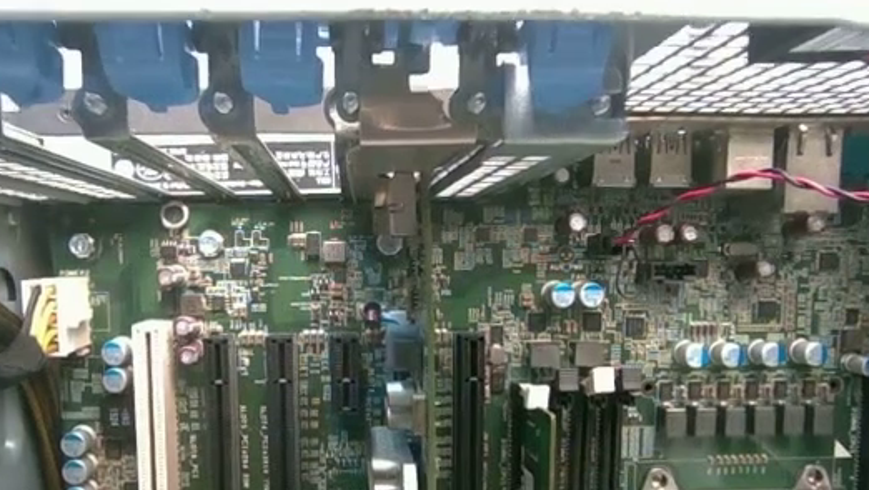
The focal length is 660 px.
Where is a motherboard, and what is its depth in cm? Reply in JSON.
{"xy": [646, 395], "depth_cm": 22.4}
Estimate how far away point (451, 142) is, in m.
0.107
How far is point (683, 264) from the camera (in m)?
0.211
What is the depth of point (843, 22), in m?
0.068
